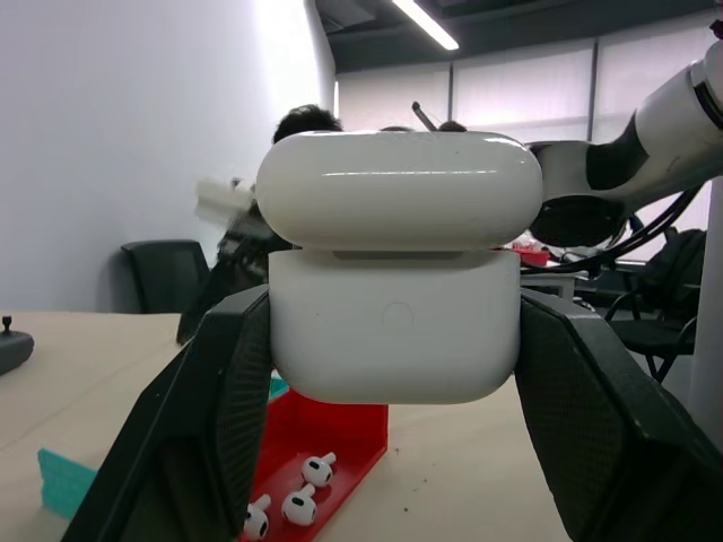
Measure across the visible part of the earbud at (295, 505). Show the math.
Actual size ~ 1.8 cm
Opposite edges: (282, 505), (315, 505)
Size in the image = 315 - 282 = 33 px
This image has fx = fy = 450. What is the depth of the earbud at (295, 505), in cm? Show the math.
Depth = focal length * actual size / size in the image = 450 * 1.8 / 33 = 24.5 cm
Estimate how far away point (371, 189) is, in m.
0.077
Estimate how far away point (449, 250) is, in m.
0.083
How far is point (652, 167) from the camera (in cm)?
30.9
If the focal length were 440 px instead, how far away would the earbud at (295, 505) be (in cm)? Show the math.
Depth = focal length * actual size / size in the image = 440 * 1.8 / 33 = 24.0 cm
